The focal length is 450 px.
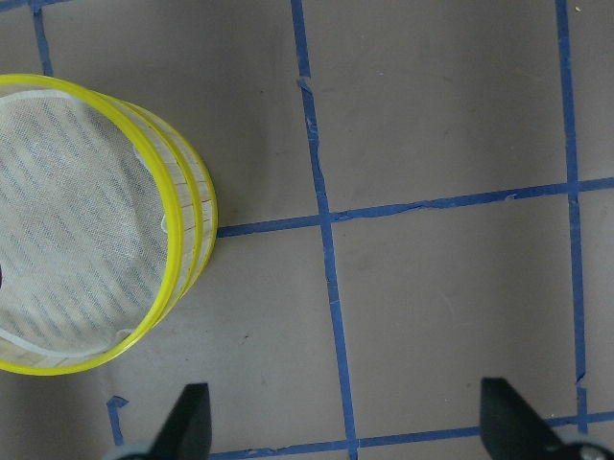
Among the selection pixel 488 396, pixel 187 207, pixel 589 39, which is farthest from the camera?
pixel 589 39

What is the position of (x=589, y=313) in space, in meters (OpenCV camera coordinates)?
(0.276, 0.082, 0.437)

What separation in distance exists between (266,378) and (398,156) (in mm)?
258

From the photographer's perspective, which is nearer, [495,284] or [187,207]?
[187,207]

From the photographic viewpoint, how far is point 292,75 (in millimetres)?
413

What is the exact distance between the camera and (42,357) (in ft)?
1.144

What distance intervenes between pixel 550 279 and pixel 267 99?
32.3 centimetres

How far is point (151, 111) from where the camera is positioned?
42.2 centimetres

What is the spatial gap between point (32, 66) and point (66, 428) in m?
0.371

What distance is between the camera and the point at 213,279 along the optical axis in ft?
1.458

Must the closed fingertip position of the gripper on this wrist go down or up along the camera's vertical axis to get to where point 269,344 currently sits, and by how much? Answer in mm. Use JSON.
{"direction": "down", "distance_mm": 59}

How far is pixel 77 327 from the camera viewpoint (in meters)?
0.362

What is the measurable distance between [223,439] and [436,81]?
0.417 metres

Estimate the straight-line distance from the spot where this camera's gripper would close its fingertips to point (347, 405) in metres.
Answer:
0.325

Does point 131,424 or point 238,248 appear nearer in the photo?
point 238,248

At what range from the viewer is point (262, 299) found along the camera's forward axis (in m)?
0.446

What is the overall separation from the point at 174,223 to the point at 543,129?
340mm

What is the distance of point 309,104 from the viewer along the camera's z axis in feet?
1.368

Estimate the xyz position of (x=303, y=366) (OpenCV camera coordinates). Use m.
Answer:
(-0.005, 0.139, 0.455)

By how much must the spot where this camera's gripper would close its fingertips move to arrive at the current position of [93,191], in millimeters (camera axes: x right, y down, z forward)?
(-179, -88, 187)

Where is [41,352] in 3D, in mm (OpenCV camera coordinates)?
(-216, 99, 358)

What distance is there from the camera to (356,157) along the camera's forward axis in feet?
1.386

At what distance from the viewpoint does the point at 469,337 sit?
0.444 m

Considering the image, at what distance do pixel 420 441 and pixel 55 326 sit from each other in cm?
36.6

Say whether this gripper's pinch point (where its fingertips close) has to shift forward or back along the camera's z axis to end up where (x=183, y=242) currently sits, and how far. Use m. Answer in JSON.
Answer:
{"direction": "forward", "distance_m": 0.163}

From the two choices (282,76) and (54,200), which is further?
(282,76)

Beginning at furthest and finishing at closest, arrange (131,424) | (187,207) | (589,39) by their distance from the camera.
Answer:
(131,424) → (589,39) → (187,207)
